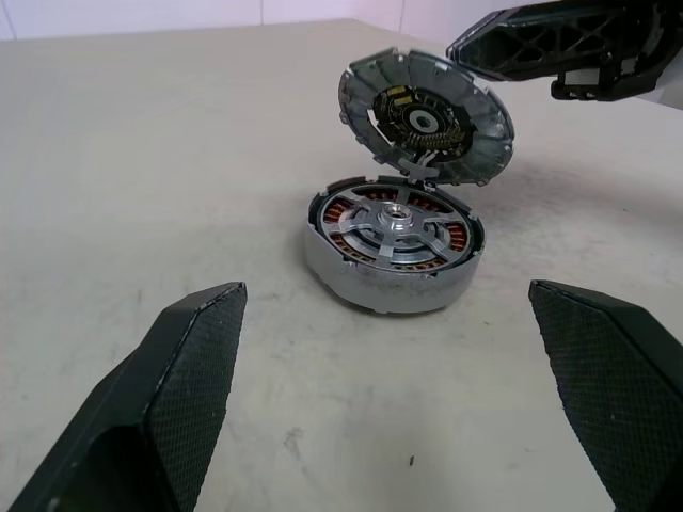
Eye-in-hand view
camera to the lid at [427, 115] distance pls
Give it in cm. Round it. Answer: 20 cm
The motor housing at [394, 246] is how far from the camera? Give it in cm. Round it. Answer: 21 cm
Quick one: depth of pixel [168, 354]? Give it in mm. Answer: 66 mm
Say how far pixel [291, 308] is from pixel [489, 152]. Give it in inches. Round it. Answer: 5 in
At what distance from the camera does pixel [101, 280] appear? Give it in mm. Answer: 217 mm
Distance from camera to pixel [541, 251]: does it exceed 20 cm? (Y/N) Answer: Y
